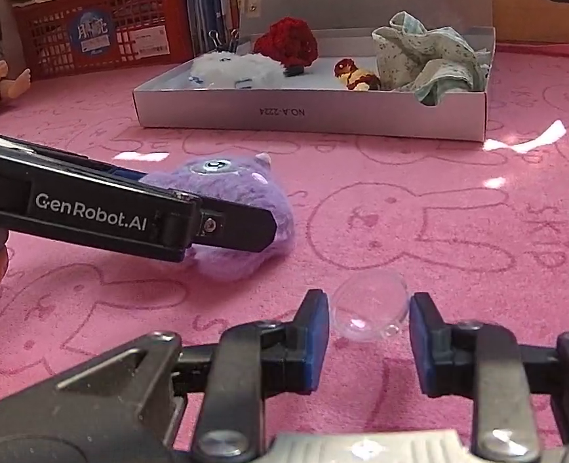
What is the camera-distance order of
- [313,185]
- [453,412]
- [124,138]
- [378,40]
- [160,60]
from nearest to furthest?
[453,412], [313,185], [378,40], [124,138], [160,60]

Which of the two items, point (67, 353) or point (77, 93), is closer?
point (67, 353)

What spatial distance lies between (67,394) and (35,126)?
1.748ft

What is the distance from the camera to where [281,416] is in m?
0.162

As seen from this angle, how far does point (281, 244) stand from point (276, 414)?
0.300 feet

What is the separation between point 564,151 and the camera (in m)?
0.280

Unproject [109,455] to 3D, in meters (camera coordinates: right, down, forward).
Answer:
(-0.024, 0.029, 0.057)

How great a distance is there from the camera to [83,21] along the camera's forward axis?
0.699m

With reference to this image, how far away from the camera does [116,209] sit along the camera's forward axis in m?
0.146

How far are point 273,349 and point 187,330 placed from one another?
4.59 inches

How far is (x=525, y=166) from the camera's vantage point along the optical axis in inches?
10.72

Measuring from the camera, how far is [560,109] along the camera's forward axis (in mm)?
337

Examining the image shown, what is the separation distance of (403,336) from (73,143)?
0.376 m

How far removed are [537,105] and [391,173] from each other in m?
0.167

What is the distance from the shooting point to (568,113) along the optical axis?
331 millimetres

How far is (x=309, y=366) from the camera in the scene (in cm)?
9.5

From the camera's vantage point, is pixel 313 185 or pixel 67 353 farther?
pixel 313 185

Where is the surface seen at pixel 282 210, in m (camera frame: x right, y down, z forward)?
(-0.001, -0.010, 0.231)

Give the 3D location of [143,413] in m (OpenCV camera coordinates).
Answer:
(-0.023, 0.028, 0.070)

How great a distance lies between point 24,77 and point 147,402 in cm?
68.1

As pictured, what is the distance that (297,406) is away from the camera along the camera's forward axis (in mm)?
164

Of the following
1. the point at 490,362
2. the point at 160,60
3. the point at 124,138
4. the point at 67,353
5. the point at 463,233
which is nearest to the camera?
the point at 490,362
